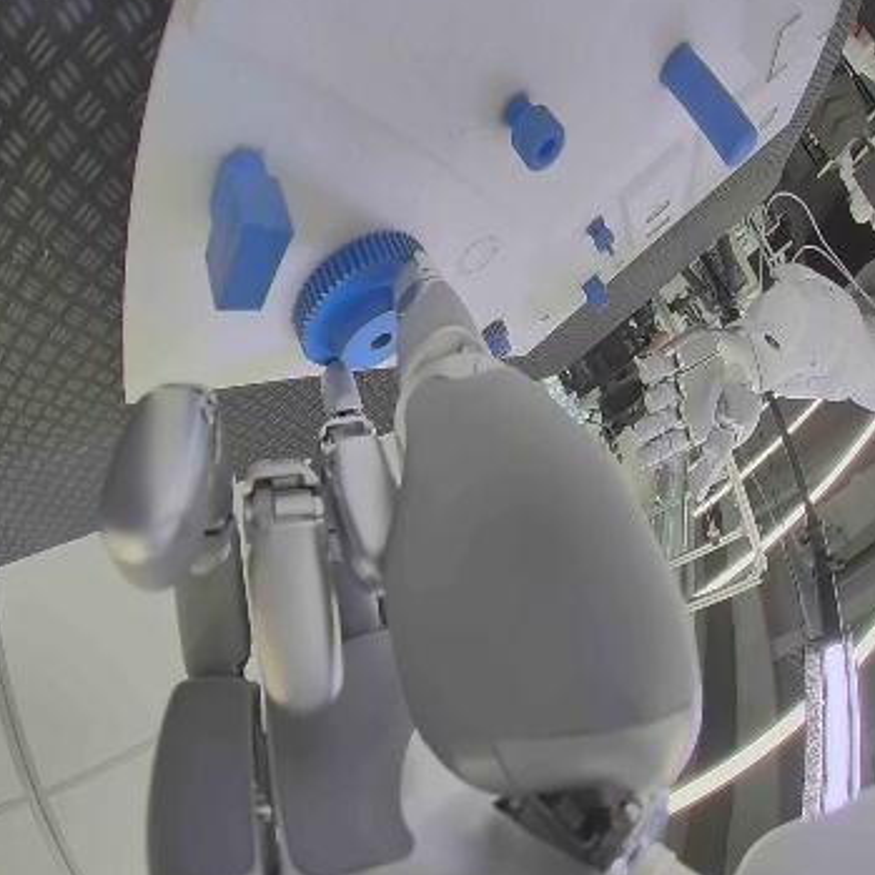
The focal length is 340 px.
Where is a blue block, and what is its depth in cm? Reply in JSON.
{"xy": [249, 221], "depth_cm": 5.4}
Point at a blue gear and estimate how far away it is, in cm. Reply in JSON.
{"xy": [347, 309], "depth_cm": 11.7}
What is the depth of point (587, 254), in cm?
23.7
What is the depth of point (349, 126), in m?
0.072
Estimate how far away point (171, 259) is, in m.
0.074
